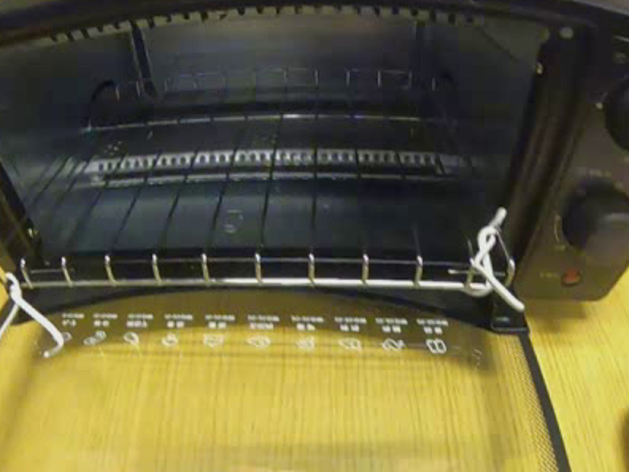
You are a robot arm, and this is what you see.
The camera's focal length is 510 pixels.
Operator: Tell me whether the toaster oven near (281, 131) is closer to the camera than point (289, 285). Yes or no?
Robot: no
Operator: Tell me whether point (393, 224) is closer to the camera than point (119, 92). Yes or no?
Robot: yes
Operator: Tell me whether point (269, 75) is closer to the camera than point (517, 283). Yes or no?
Robot: no
Operator: At what distance from the camera does point (56, 131) appear? No need to be exact.
Robot: Around 269 mm.
